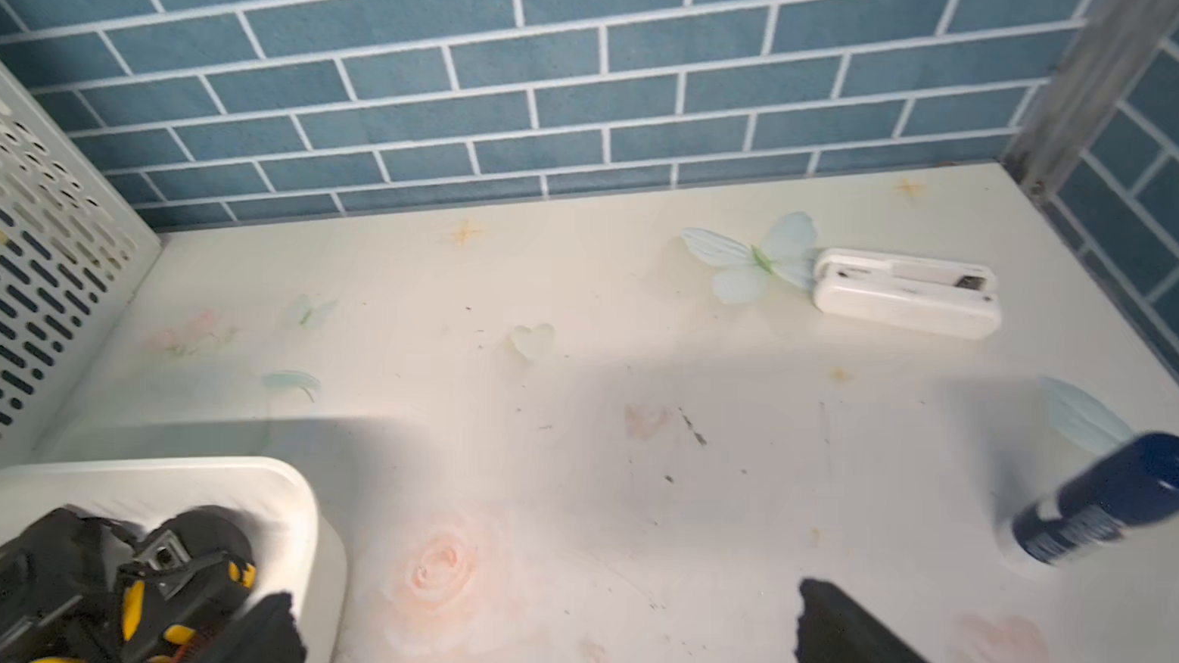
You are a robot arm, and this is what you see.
How far is the dark blue tube at (1115, 506) to the white oblong case at (906, 294)? Report lengths in metres. Digits only. 0.153
Tell me how wide the white oblong case is. Report lengths in metres. Digits only. 0.046
Which would the camera see as farther away: the dark blue tube or the white oblong case? white oblong case
